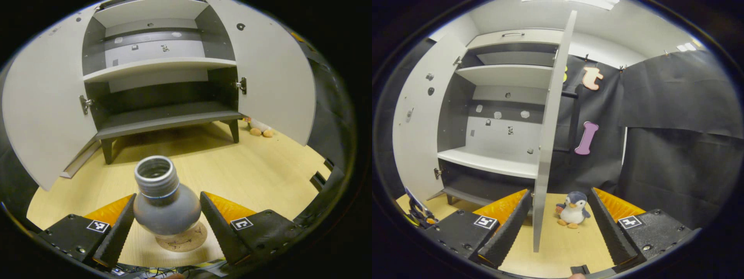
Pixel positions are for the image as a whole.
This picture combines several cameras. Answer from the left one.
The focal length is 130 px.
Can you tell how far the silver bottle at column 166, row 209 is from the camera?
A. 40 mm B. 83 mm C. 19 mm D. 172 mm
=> B
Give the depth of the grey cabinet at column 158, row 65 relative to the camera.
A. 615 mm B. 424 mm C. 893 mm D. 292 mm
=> D
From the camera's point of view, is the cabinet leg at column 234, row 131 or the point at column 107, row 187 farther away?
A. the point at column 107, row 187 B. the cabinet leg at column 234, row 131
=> B
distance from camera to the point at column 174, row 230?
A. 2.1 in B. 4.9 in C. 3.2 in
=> C
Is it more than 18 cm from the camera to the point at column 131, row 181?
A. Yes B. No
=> A
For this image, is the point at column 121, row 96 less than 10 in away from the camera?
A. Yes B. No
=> B
